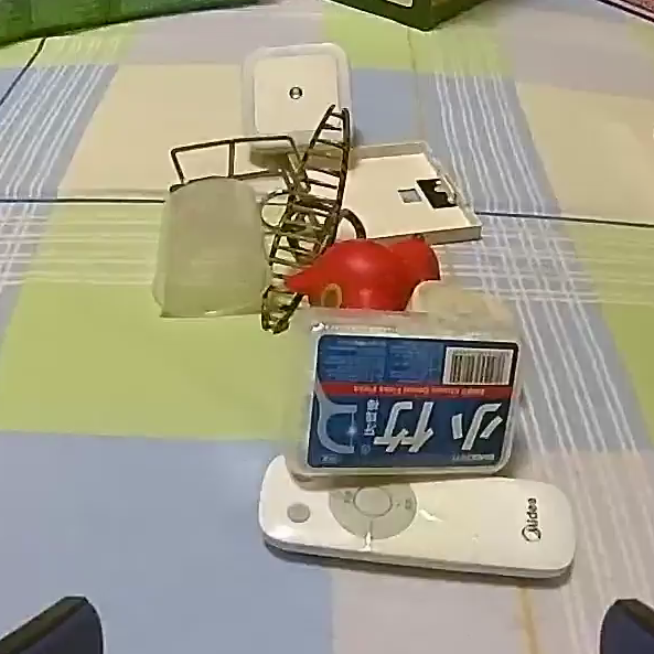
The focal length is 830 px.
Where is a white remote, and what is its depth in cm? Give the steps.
Position in the image: (458, 524)
Edges: (260, 503), (574, 532)
Size in pixels = √((574 - 260)² + (532 - 503)²) = 315 px
True size ≈ 11.8 cm
Distance from the camera = focal length · true size / size in pixels = 830 · 11.8 / 315 = 31.1 cm
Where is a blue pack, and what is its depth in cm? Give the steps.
Position in the image: (415, 395)
Edges: (401, 472), (409, 314)
Size in pixels = √((409 - 401)² + (472 - 314)²) = 158 px
True size ≈ 5.7 cm
Distance from the camera = focal length · true size / size in pixels = 830 · 5.7 / 158 = 29.9 cm
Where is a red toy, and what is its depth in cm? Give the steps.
Position in the image: (360, 270)
Edges: (289, 276), (439, 273)
Size in pixels = √((439 - 289)² + (276 - 273)²) = 150 px
True size ≈ 6.9 cm
Distance from the camera = focal length · true size / size in pixels = 830 · 6.9 / 150 = 38.2 cm
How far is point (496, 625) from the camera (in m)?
0.29
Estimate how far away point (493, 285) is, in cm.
41.6
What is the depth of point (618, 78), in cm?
60.9
